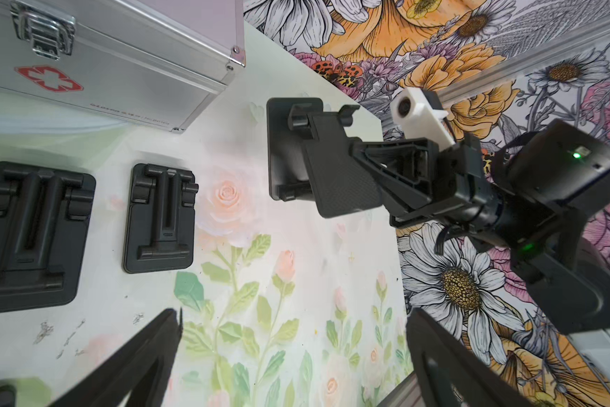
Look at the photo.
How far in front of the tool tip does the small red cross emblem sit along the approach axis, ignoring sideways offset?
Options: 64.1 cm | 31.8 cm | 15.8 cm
15.8 cm
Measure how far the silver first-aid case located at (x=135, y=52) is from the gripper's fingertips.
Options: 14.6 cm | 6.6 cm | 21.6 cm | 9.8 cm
21.6 cm
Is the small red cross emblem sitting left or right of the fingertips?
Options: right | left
left
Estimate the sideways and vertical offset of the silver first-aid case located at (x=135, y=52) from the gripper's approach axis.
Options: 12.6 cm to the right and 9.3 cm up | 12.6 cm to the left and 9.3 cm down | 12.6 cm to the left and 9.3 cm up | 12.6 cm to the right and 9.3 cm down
12.6 cm to the left and 9.3 cm up
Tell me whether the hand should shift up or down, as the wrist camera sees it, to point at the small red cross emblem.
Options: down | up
up
